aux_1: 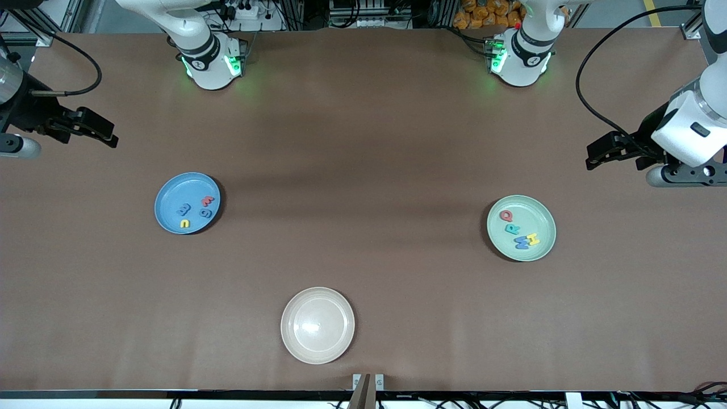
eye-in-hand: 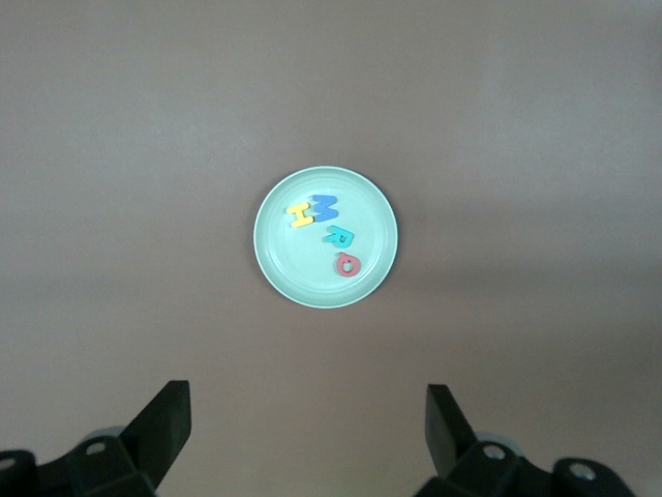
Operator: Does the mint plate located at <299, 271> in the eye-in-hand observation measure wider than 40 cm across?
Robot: No.
